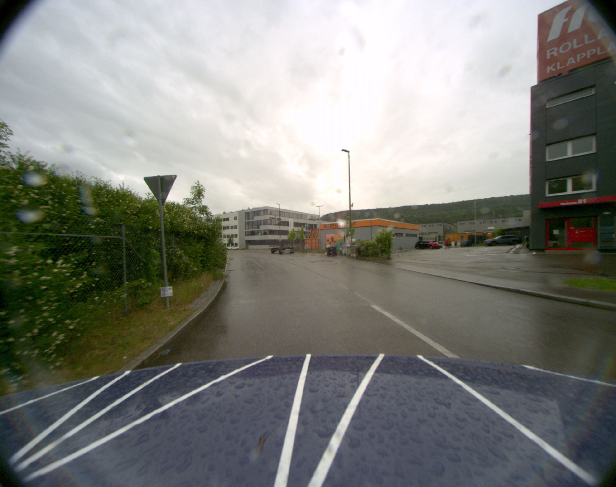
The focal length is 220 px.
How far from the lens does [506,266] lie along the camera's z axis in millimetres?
11661

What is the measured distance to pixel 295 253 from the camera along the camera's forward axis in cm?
3372

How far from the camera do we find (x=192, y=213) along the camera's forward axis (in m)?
10.4

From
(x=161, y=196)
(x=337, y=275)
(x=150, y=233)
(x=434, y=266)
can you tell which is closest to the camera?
(x=161, y=196)

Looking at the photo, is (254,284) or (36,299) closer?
(36,299)

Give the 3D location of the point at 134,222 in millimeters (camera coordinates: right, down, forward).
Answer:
(-4450, -584, 5503)

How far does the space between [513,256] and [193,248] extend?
20.9m

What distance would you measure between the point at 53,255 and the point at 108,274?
148 centimetres

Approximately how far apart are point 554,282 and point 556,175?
13.3m

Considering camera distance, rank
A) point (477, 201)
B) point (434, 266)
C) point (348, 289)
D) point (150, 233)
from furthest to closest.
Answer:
1. point (477, 201)
2. point (434, 266)
3. point (348, 289)
4. point (150, 233)

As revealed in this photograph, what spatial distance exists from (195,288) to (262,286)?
100 inches

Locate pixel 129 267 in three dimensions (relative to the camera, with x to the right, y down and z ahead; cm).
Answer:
(-460, 54, 555)

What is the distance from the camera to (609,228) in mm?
13655

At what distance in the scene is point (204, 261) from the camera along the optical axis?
8640 mm

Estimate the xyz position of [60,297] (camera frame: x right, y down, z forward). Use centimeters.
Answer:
(-349, 73, 304)

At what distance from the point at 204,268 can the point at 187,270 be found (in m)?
2.64

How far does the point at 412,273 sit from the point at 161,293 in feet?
32.4

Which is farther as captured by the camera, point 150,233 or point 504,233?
point 504,233

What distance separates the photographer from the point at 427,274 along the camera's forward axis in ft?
32.8

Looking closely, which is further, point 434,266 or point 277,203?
point 277,203

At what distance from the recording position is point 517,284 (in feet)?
23.3

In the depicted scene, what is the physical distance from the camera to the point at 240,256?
31.7 m

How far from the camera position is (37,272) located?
2.79m
